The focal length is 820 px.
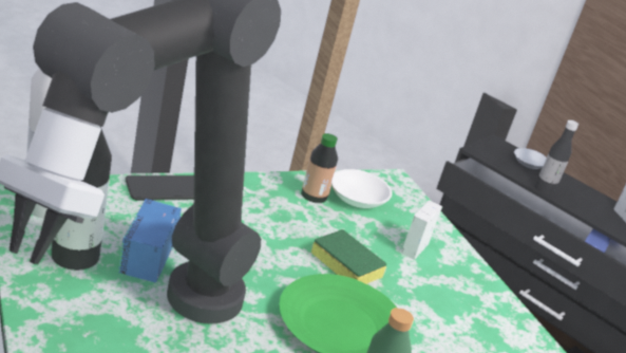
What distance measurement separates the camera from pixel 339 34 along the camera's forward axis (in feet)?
7.793

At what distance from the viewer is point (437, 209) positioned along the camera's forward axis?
59.02 inches

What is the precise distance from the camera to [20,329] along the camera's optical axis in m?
1.124

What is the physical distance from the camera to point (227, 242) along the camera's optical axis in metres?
1.160

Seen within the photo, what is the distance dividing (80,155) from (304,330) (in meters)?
0.512

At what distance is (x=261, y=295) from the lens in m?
1.311

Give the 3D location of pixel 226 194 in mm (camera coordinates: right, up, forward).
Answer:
(-117, -25, 1115)

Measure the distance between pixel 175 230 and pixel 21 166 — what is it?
35.1 centimetres

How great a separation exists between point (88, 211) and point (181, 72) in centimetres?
185.8

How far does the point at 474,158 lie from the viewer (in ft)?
8.698

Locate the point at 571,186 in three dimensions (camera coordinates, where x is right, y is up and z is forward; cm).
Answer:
(80.2, -3.1, 262.1)

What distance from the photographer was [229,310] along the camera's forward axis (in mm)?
1222

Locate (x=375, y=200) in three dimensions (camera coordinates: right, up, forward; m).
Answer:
(0.122, -0.047, 1.639)

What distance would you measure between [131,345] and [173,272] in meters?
0.144

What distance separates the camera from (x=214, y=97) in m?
1.013

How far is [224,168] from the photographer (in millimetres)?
1085

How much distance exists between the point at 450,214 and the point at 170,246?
62.04 inches

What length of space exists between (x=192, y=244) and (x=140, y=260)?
0.122 metres
